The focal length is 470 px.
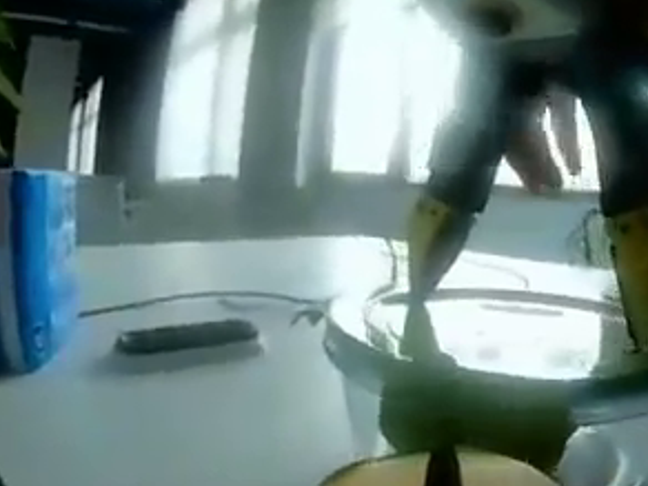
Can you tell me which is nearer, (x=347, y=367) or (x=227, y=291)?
(x=347, y=367)

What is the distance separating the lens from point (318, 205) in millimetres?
2433

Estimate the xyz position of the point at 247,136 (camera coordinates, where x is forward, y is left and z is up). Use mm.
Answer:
(2964, 514, 674)

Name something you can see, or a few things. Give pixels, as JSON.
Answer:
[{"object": "food storage container", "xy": [495, 373]}]

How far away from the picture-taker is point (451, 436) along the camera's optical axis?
0.120m

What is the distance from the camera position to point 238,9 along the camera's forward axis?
10.399 ft

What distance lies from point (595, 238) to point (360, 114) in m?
1.477

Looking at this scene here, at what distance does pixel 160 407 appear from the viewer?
25.4 cm

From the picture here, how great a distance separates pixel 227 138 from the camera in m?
3.166

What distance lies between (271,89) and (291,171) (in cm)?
57.8

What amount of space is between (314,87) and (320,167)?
0.456m

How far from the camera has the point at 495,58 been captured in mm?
197

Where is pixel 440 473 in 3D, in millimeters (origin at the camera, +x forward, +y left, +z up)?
(94, -24, -52)

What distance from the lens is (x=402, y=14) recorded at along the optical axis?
1.982 m

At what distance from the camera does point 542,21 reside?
0.155 metres

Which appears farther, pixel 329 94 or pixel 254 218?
pixel 254 218

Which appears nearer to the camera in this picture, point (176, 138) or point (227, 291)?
point (227, 291)

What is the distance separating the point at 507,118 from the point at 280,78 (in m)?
2.682
